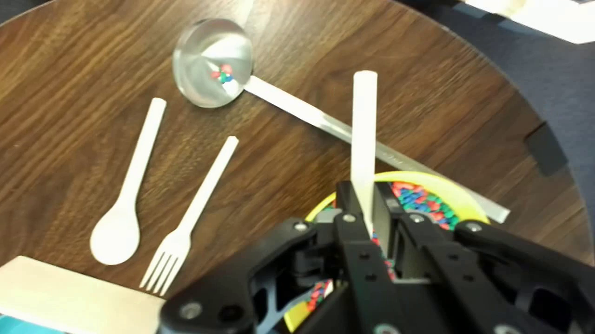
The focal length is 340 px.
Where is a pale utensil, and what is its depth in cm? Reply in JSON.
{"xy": [170, 255], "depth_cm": 30.5}
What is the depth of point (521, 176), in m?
0.336
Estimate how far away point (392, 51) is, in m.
0.295
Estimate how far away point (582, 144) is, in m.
1.039
